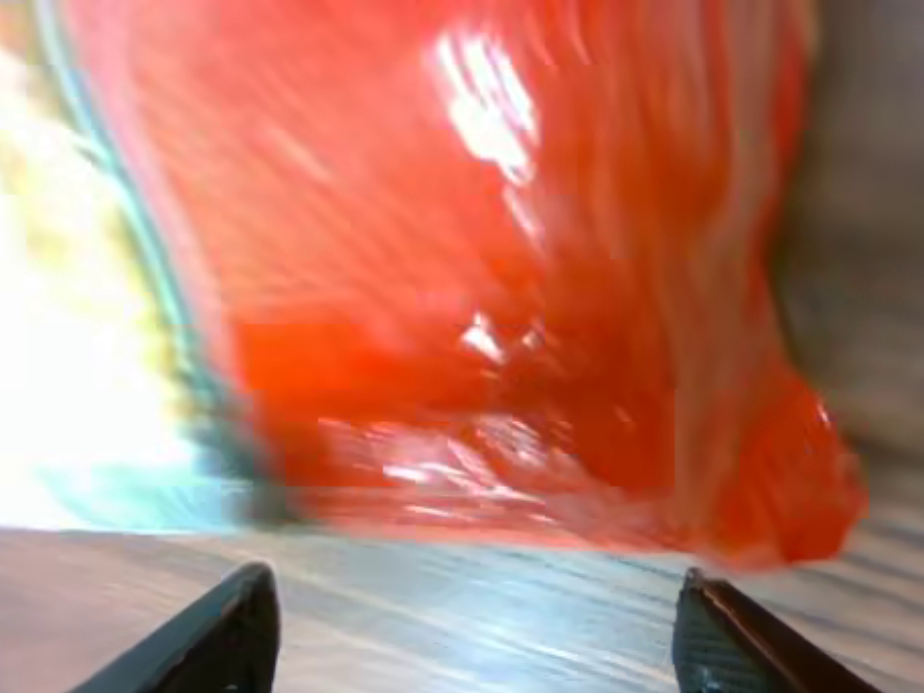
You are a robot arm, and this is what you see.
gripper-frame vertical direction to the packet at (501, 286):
Up.
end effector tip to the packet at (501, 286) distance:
5 cm.
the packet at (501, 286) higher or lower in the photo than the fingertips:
Higher.
